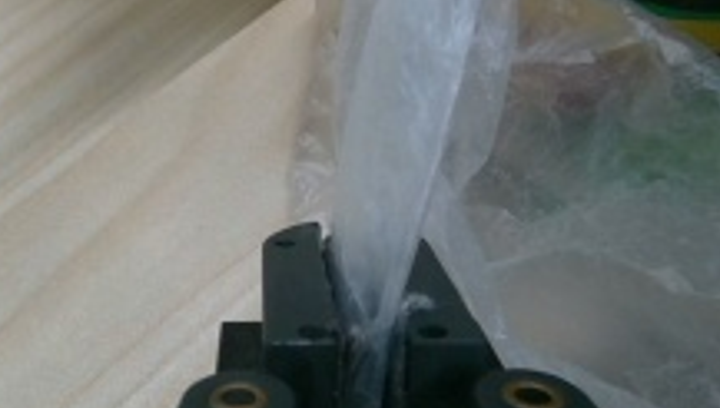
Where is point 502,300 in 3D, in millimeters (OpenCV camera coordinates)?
(26, 18, 136)

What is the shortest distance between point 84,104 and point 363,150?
90 millimetres

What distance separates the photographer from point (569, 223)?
144mm

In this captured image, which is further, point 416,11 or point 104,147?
point 104,147

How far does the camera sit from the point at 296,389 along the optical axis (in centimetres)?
7.8

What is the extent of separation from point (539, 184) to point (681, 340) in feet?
0.125

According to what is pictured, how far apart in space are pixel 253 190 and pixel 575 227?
2.55 inches

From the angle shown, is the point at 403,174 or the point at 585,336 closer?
the point at 403,174

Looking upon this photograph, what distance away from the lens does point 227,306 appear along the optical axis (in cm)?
13.9

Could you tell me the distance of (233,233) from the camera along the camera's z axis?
0.146 m

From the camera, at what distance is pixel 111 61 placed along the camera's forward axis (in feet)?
0.537

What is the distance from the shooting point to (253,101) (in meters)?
0.163

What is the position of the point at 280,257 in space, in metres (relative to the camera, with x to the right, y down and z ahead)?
(-0.011, 0.007, 0.097)

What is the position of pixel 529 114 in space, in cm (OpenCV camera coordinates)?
(3.2, -1.7, 14.3)

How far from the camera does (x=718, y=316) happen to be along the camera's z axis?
13.4 cm

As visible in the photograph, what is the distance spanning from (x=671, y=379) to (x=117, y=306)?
10.1 centimetres

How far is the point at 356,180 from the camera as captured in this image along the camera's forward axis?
0.093 metres

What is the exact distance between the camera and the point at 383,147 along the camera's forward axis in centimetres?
9.1

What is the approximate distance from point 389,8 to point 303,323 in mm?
40

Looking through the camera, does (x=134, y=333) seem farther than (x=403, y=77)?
Yes

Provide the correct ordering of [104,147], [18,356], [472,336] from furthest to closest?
[104,147] → [18,356] → [472,336]

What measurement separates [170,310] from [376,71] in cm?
7.0

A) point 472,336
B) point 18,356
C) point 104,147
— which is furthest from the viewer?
point 104,147
